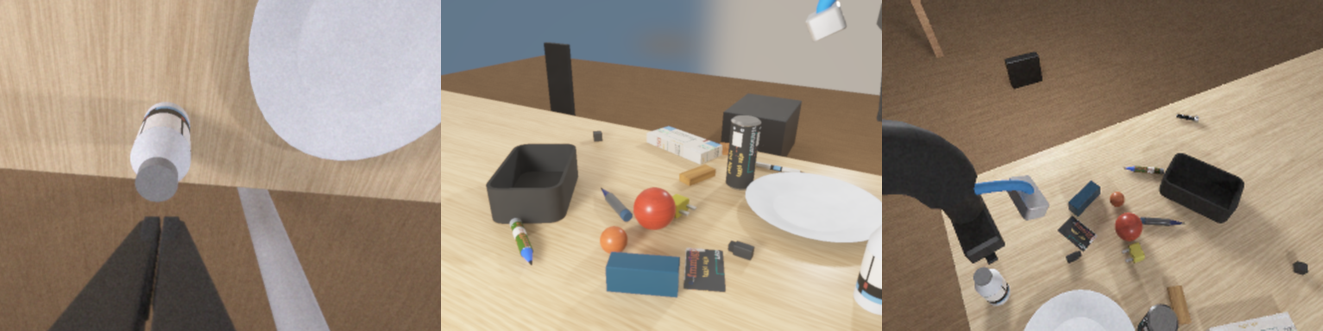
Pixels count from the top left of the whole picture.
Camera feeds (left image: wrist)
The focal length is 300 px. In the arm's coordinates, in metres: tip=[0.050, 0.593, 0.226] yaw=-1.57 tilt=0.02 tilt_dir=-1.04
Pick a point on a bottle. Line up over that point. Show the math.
Bottle: pixel (161, 151)
Spot straight below the gripper: (178, 83)
Offset right in the image ≈ -0.010 m
Offset up in the image ≈ -0.027 m
Image right, in the arm's axes = (cos(yaw), sin(yaw)) = (cos(-1.57), sin(-1.57)) = (0.001, -1.000)
Image up, in the arm's axes = (-sin(yaw), cos(yaw)) = (1.000, 0.001)
Move = offset right · image right + offset up · image up = -0.010 · (0.001, -1.000) + (-0.027) · (1.000, 0.001) = (-0.027, 0.010) m
New position = tip + move = (0.050, 0.593) + (-0.027, 0.010) = (0.023, 0.603) m
Length of the move = √((-0.027)² + 0.010²) = 0.029 m
Lined up to begin with (within 0.02 m)? 0.029 ≥ 0.02, so no
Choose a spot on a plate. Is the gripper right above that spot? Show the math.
Plate: pixel (353, 66)
Spot straight below the gripper: (178, 83)
Offset right in the image ≈ 0.172 m
Offset up in the image ≈ 0.020 m
Image right, in the arm's axes = (cos(yaw), sin(yaw)) = (cos(-1.57), sin(-1.57)) = (0.001, -1.000)
Image up, in the arm's axes = (-sin(yaw), cos(yaw)) = (1.000, 0.001)
Move = offset right · image right + offset up · image up = 0.172 · (0.001, -1.000) + 0.020 · (1.000, 0.001) = (0.020, -0.172) m
New position = tip + move = (0.050, 0.593) + (0.020, -0.172) = (0.070, 0.421) m
Length of the move = √(0.020² + (-0.172)²) = 0.173 m
Lined up (within 0.02 m)? 0.173 ≥ 0.02, so no
